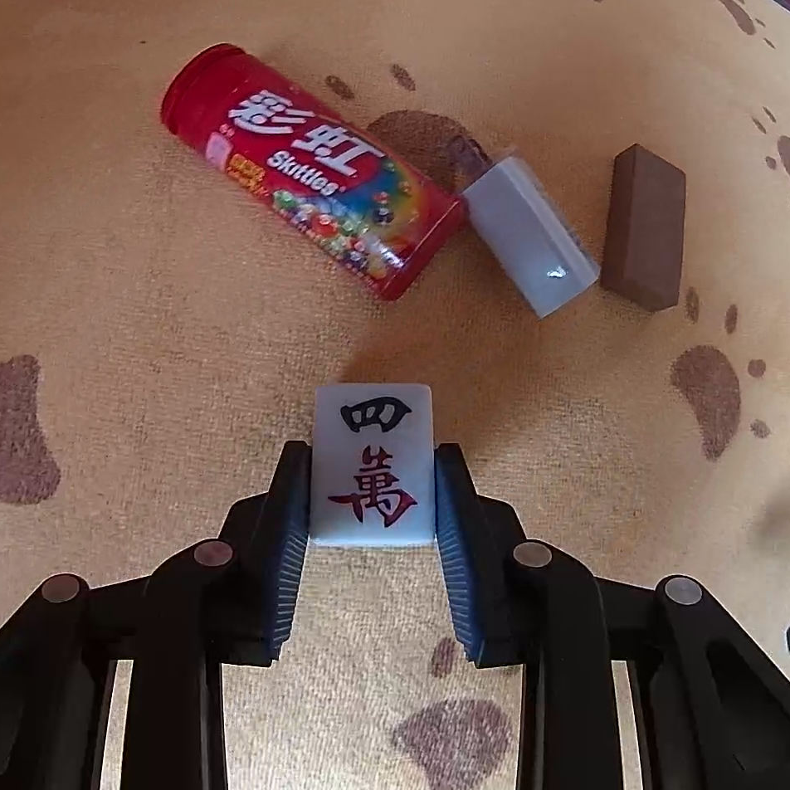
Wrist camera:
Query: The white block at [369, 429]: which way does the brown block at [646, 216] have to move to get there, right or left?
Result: left
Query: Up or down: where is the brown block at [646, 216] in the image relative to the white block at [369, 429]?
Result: up
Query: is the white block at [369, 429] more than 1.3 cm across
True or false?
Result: true
